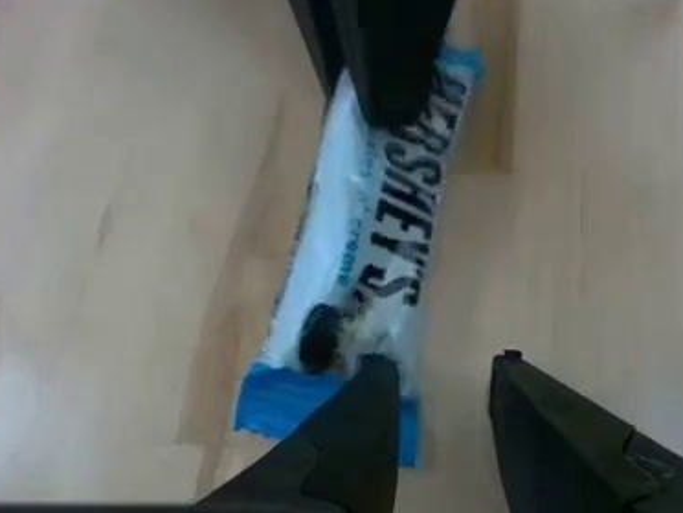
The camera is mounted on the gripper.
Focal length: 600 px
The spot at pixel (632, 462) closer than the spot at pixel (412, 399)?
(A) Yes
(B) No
A
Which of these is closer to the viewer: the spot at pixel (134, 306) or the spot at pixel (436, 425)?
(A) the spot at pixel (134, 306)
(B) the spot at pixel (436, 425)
B
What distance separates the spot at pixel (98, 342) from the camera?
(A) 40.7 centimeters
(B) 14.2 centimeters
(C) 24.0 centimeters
B
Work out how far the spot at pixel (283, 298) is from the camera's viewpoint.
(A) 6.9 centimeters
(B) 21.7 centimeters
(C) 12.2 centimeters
C
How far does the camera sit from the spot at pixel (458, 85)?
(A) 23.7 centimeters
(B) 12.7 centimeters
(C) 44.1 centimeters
B
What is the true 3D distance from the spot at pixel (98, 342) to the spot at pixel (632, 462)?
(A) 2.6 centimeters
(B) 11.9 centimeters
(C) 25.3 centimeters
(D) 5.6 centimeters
B
